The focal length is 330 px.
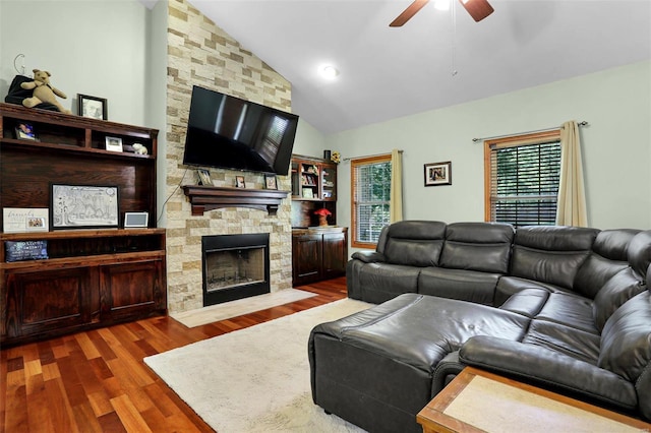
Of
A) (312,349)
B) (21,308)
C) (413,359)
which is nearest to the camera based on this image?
(413,359)

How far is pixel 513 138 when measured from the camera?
164 inches

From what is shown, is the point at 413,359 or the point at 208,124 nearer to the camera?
the point at 413,359

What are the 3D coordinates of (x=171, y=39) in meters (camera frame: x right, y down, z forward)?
(-1.72, -1.98, 3.65)

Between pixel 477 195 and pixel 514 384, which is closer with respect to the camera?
pixel 514 384

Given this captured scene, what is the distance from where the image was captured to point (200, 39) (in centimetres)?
391

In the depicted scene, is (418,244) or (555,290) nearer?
(555,290)

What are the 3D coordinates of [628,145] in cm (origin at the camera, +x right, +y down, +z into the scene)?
(314, -73, 341)

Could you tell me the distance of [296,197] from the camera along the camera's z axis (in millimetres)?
5426

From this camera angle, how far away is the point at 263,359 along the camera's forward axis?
2.51m

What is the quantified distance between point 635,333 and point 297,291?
3960 mm

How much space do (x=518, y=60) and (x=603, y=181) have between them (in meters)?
1.61

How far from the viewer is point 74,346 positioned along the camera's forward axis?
279 centimetres

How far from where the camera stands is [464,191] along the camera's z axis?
15.0 feet

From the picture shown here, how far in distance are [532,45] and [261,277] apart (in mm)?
4188

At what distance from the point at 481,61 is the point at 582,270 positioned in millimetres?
2479

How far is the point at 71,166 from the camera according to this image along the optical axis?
3.45m

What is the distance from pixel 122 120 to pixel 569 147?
5075 millimetres

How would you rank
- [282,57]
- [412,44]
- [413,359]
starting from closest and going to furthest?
[413,359] → [412,44] → [282,57]

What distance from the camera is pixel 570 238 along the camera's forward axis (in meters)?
3.12

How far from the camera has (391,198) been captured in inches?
206

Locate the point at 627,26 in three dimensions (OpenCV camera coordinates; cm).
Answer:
(278, -175, 302)

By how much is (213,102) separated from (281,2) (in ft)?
4.24
